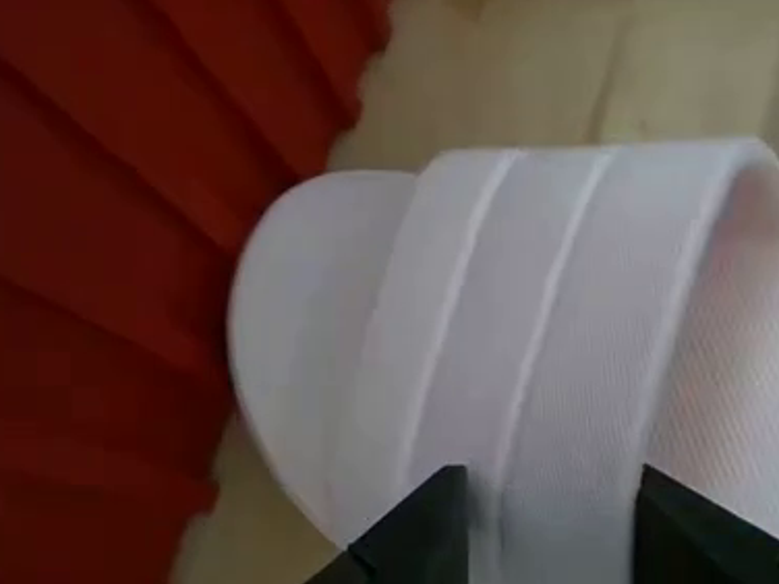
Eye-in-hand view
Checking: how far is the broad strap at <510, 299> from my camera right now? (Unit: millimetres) Around 110 millimeters.
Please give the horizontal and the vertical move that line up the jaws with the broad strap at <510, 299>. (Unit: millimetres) Move 4 millimeters to the left and 28 millimeters up to align with the broad strap at <510, 299>.
